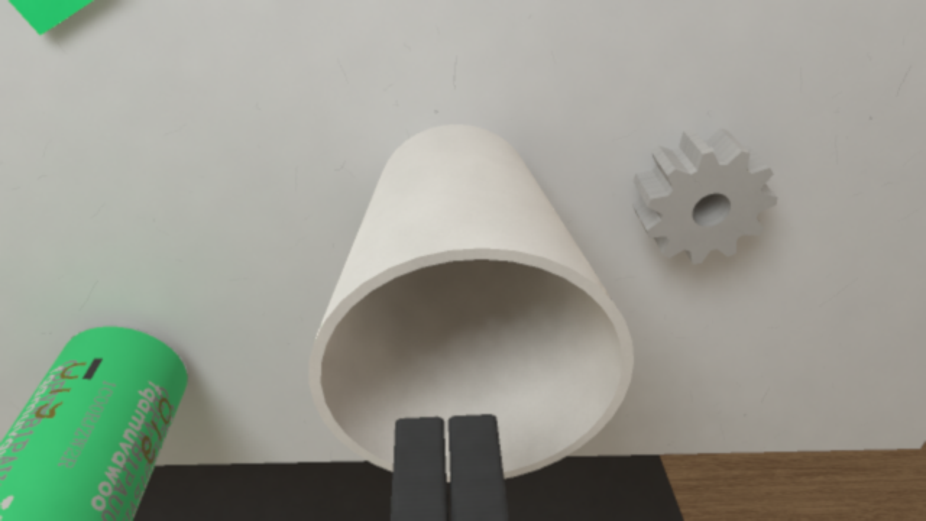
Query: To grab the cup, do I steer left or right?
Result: right
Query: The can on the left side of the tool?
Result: Yes.
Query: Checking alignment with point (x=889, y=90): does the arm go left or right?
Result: right
